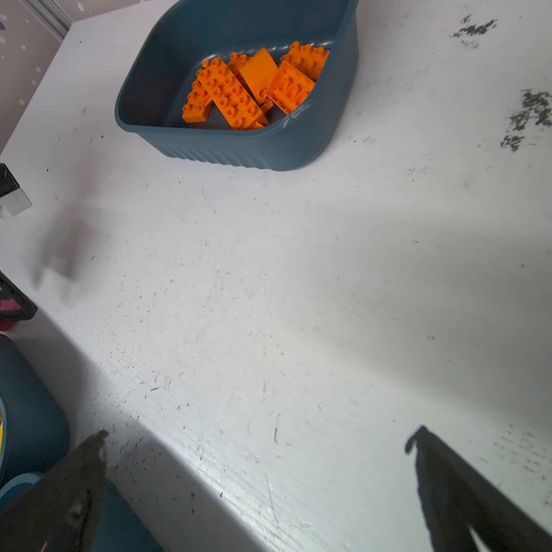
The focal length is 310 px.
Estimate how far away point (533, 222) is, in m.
0.194
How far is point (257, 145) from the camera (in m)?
0.245
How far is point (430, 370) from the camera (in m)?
0.192
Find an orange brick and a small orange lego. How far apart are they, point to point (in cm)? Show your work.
Orange brick: at (289, 89), depth ~ 28.0 cm
Small orange lego: at (259, 70), depth ~ 30.5 cm
Difference in the image plane ~ 4.2 cm
Depth difference = 30.5 - 28.0 = 2.5 cm
Straight-line distance = sqrt(difference in the image plane**2 + depth difference**2) = sqrt(4.2**2 + 2.5**2) = 4.9 cm
